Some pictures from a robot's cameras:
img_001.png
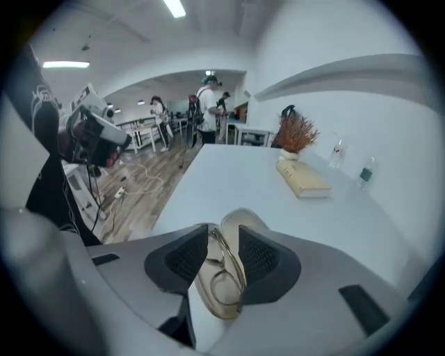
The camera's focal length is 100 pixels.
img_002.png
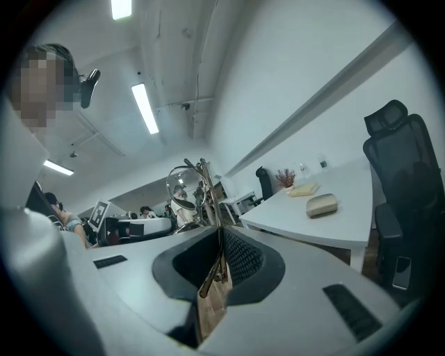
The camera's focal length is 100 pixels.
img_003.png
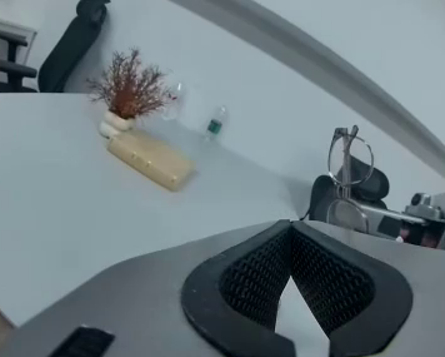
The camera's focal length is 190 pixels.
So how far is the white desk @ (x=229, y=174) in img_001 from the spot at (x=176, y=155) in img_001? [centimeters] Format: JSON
{"result_cm": 246.5}
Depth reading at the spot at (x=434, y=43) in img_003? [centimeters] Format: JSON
{"result_cm": 45.3}
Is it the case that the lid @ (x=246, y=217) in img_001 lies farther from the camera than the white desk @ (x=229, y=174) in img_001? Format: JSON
{"result": false}
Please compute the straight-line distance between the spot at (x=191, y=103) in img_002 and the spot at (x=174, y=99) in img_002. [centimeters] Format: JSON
{"result_cm": 36.6}
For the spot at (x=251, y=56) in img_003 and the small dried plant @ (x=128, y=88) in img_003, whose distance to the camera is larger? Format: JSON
{"result": "spot at (x=251, y=56) in img_003"}
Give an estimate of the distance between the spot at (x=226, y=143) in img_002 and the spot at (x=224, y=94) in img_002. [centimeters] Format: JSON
{"result_cm": 104.2}
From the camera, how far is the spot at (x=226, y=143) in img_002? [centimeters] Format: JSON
{"result_cm": 240.0}
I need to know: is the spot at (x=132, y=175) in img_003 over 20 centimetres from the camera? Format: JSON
{"result": true}
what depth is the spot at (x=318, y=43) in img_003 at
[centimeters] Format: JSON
{"result_cm": 65.1}
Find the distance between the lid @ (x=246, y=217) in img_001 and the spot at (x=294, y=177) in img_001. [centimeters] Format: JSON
{"result_cm": 27.6}
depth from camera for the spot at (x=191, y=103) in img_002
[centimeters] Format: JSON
{"result_cm": 203.6}
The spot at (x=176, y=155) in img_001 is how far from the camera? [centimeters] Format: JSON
{"result_cm": 251.8}
